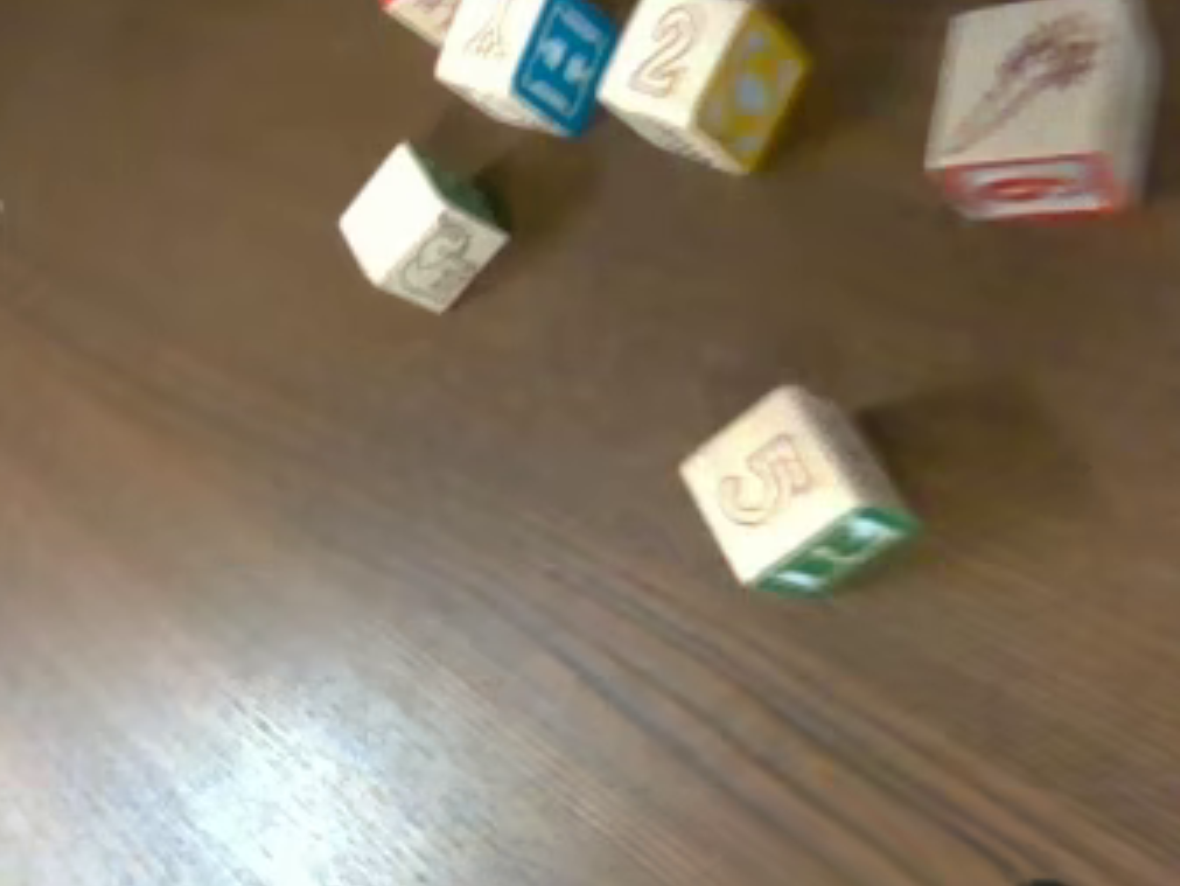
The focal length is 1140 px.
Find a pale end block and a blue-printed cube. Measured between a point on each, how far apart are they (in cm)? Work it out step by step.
Pale end block: at (789, 485), depth ≈ 22.5 cm
Blue-printed cube: at (523, 61), depth ≈ 29.4 cm
Difference across the image ≈ 12.3 cm
Depth difference = 29.4 - 22.5 = 6.9 cm
Straight-line distance = sqrt(difference across the image^2 + depth difference^2) = sqrt(12.3^2 + 6.9^2) = 14.1 cm
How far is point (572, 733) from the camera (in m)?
0.286
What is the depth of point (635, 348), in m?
0.292
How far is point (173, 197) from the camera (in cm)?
44.8
